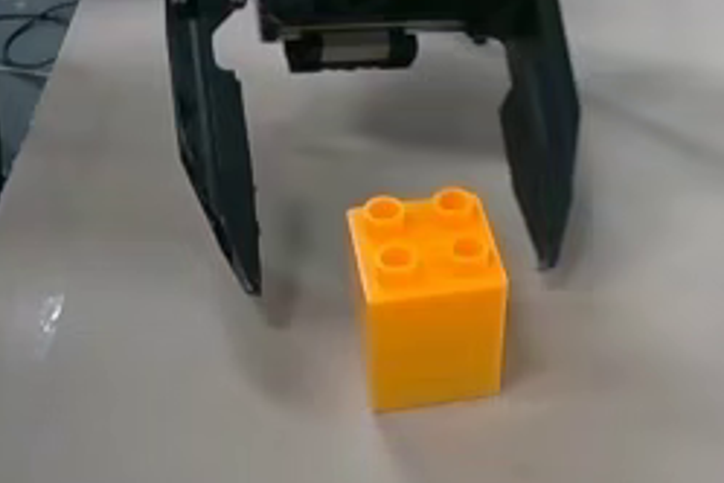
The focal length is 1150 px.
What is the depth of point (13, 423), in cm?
25.6
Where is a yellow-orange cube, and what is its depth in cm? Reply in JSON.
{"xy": [428, 274], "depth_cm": 23.5}
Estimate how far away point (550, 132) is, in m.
0.276
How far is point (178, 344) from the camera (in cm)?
27.1
